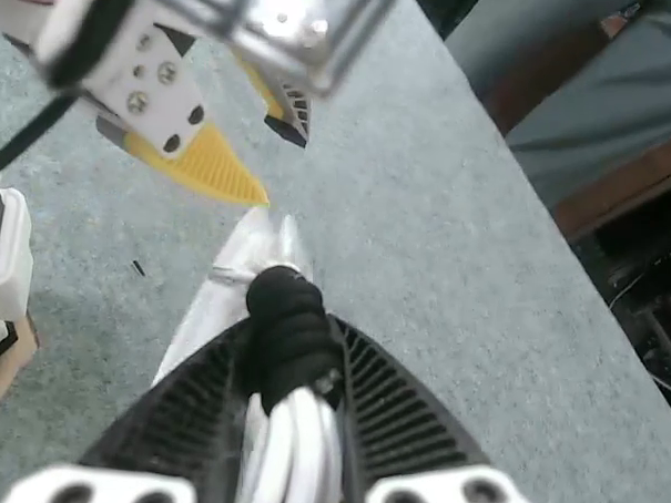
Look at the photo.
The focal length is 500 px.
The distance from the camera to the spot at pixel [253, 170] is 42 cm.
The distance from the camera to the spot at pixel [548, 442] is 42 cm.
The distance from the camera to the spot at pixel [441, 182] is 50 cm.
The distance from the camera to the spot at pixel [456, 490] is 8 cm.
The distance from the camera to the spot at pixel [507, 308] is 47 cm.
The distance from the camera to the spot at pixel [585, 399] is 46 cm.
